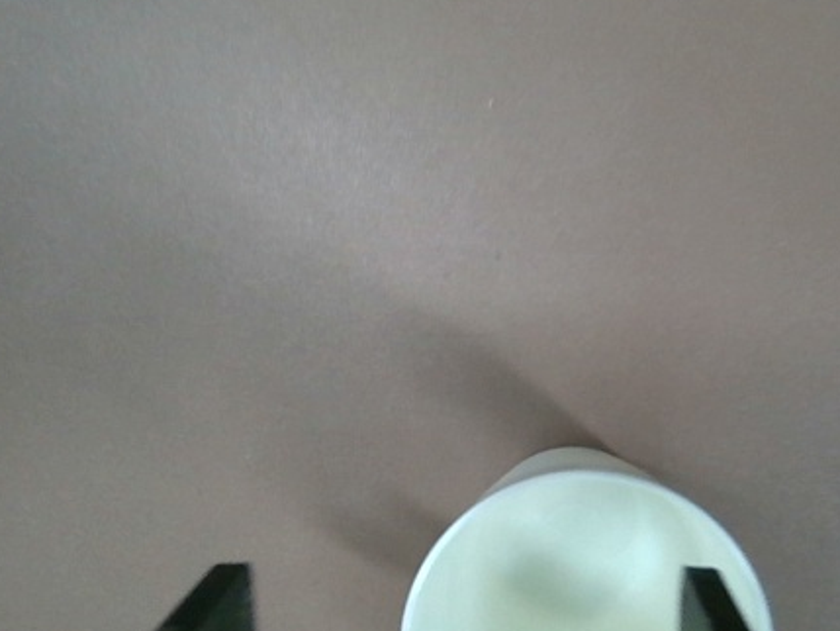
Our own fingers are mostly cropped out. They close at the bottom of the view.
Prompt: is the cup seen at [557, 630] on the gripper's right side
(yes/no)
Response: yes

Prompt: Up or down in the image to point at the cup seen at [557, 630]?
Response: down

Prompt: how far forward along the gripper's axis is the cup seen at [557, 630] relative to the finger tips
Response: 6.0 centimeters

